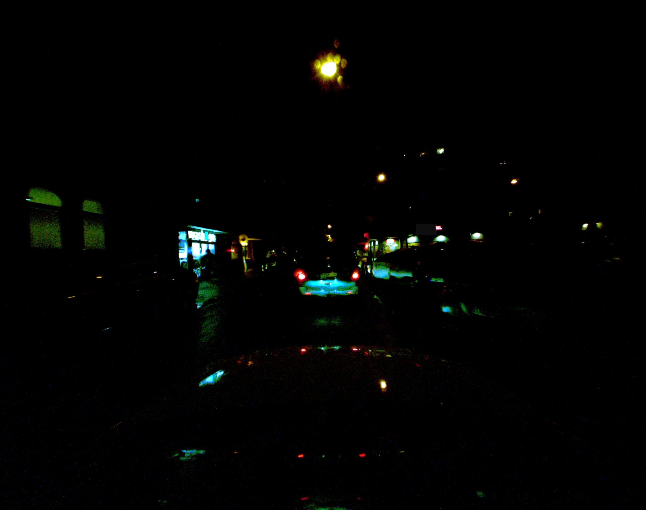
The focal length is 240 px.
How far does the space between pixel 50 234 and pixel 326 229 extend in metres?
8.35

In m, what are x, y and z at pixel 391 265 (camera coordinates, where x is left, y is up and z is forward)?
(-2.44, -0.45, 9.27)

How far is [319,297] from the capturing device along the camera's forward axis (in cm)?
702

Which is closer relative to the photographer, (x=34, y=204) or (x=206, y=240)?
(x=34, y=204)

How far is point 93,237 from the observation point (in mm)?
8623

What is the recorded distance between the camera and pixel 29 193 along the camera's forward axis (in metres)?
6.57

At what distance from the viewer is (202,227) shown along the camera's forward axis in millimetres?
13169

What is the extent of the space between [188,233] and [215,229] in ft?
5.54

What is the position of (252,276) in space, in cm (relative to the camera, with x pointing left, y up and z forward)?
(535, -161, 1715)

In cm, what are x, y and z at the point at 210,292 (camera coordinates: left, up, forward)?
(479, -159, 992)

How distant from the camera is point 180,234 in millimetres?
12985

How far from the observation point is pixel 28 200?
21.3ft

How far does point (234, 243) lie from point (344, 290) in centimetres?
1558

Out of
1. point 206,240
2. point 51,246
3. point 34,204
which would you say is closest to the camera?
point 34,204

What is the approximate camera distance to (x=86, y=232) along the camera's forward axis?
821 centimetres

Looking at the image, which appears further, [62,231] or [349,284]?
[62,231]

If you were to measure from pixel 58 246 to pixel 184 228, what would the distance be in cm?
553

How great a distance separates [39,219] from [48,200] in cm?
232

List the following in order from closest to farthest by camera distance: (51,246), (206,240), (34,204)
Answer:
1. (34,204)
2. (51,246)
3. (206,240)

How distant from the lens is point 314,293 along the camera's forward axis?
6.98m

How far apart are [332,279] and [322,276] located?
310 millimetres

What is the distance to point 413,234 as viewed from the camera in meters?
38.4
